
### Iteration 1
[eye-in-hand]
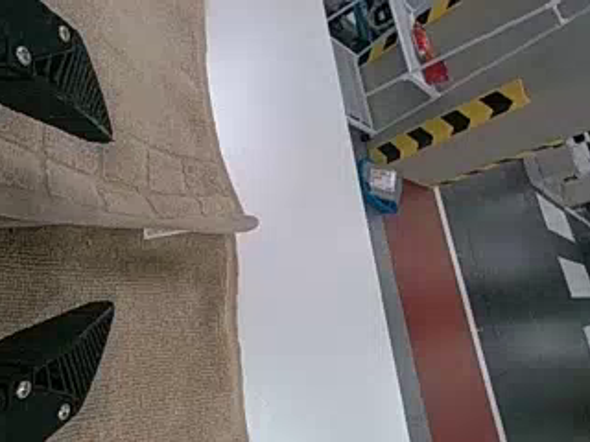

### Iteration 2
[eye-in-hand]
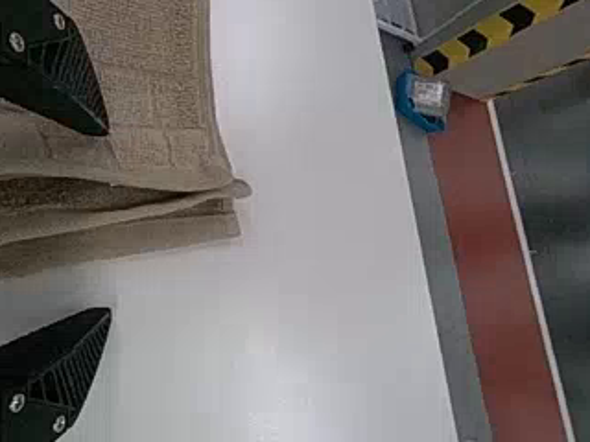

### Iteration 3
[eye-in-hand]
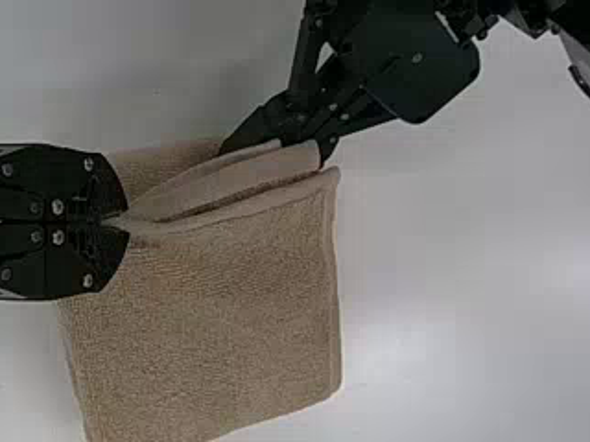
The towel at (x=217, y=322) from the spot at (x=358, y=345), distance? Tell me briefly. About 0.15 m.
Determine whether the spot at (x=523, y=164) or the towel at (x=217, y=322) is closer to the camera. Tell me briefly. the towel at (x=217, y=322)
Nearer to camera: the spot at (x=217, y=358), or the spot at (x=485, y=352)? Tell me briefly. The spot at (x=217, y=358) is closer.
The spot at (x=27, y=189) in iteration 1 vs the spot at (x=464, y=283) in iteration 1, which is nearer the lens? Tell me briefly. Looks like the spot at (x=27, y=189) in iteration 1.
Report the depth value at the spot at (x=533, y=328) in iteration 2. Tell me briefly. The spot at (x=533, y=328) in iteration 2 sits about 2.50 m away.
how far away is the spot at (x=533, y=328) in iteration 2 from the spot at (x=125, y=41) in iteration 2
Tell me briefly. roughly 2.83 m
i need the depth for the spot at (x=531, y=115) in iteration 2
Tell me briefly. The depth is 3.34 m.
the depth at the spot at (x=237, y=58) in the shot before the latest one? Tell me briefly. The depth is 0.27 m.
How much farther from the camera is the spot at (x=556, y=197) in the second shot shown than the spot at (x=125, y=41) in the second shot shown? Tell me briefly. Just about 3.07 m.
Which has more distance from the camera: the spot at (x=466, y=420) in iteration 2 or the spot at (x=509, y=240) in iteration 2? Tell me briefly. The spot at (x=509, y=240) in iteration 2 is deeper.
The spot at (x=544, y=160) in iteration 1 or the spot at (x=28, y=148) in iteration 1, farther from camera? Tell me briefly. The spot at (x=544, y=160) in iteration 1, I'd say.
